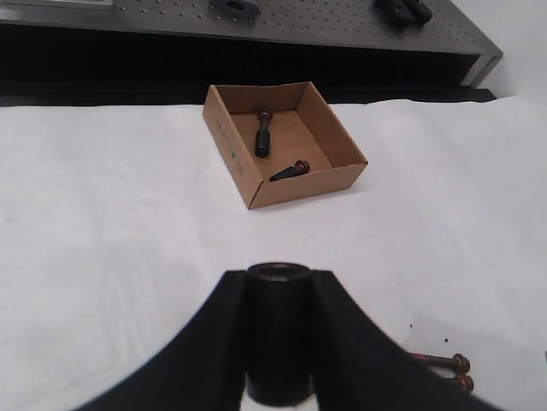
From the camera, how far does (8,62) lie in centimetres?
46.4

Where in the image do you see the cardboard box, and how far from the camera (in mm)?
[228,140], 474 mm

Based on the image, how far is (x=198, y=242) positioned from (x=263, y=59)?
0.31 m

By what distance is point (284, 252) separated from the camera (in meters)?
0.44

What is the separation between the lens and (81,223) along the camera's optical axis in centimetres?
38.8

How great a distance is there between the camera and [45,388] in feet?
0.99

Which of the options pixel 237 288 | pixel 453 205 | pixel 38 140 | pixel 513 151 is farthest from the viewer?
pixel 513 151

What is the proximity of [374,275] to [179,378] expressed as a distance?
41.7cm

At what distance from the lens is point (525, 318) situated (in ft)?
1.61

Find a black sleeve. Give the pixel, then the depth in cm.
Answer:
(279, 343), 10.6 cm

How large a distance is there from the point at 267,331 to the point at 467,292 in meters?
0.45

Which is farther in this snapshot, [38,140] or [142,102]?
[142,102]

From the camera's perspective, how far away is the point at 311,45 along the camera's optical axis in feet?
2.04

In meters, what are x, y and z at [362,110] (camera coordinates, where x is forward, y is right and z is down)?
(0.650, 0.137, -0.117)

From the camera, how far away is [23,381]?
29.9cm

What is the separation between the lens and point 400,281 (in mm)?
467

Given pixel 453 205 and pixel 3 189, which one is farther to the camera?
pixel 453 205

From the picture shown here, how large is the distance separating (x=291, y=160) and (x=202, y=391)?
1.543 ft

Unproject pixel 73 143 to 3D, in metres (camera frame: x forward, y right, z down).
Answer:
(0.438, -0.207, -0.045)
